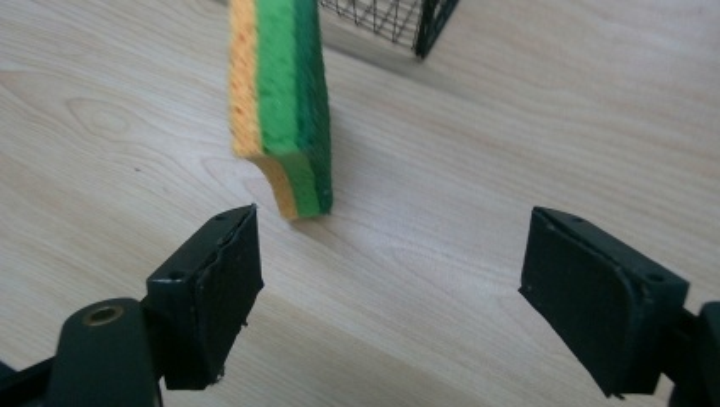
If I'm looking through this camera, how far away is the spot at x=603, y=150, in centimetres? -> 20.4 centimetres
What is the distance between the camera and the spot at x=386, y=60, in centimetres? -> 22.6 centimetres
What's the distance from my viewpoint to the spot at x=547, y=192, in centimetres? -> 19.8 centimetres
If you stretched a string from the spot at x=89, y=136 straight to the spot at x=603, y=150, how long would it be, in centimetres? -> 29.7 centimetres
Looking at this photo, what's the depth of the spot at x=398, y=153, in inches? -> 8.2 inches
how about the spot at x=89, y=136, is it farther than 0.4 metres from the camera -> no
